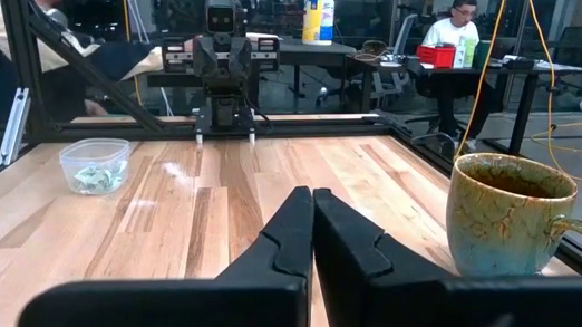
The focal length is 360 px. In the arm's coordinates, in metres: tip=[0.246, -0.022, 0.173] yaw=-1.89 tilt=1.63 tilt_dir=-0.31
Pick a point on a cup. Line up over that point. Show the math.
Cup: at (512, 195)
Spot straight below the gripper: below the image
Error right in the image ≈ 0.181 m
Error up in the image ≈ 0.172 m
Image right, in the arm's axes = (cos(yaw), sin(yaw)) = (cos(-1.89), sin(-1.89)) = (-0.314, -0.949)
Image up, in the arm's axes = (-sin(yaw), cos(yaw)) = (0.949, -0.314)
Move = error right · image right + error up · image up = 0.181 · (-0.314, -0.949) + 0.172 · (0.949, -0.314) = (0.106, -0.226) m
New position = tip + move = (0.246, -0.022) + (0.106, -0.226) = (0.352, -0.248) m
Length of the move = √(0.106² + (-0.226)²) = 0.250 m
Lined up before moving (within 0.02 m)? 0.250 ≥ 0.02, so no
